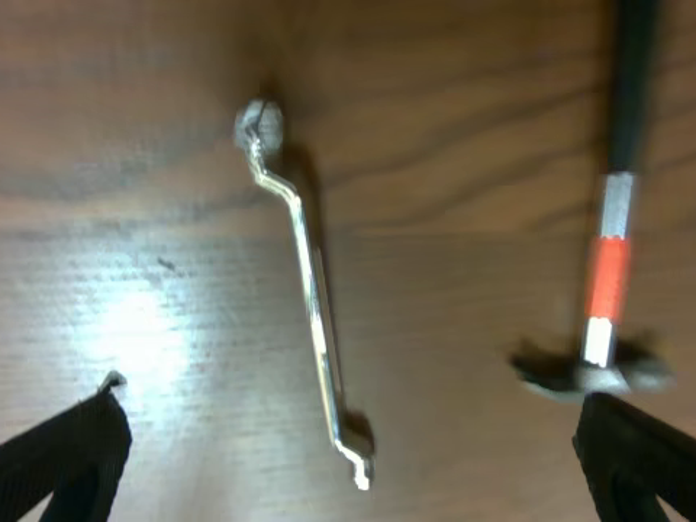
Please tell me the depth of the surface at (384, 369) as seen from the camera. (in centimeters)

19.6

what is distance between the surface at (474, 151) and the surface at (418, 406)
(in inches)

4.4

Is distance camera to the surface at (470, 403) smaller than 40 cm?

Yes.

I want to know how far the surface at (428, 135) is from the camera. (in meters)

0.161

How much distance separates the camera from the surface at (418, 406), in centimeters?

20.6

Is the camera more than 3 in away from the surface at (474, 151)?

Yes.

